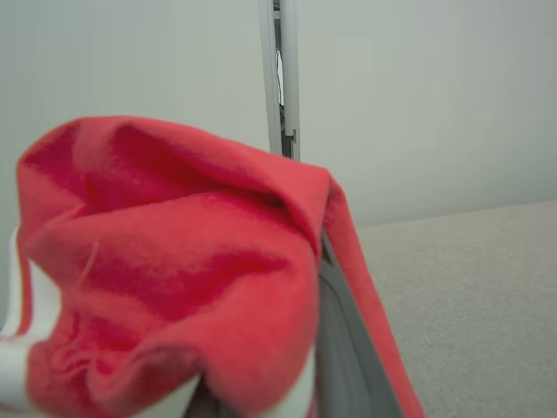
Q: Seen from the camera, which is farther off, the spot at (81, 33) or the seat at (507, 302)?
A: The spot at (81, 33).
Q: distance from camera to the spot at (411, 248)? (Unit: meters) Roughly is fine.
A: Around 0.43 m.
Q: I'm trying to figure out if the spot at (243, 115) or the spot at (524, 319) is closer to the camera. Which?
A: The spot at (524, 319).
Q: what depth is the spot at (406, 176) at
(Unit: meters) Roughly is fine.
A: Around 0.80 m.
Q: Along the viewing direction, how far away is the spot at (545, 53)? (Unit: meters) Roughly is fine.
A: Around 0.69 m.
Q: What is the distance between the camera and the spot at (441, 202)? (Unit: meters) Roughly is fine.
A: Around 0.87 m.
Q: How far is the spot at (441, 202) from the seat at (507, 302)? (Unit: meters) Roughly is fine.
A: Around 0.62 m.
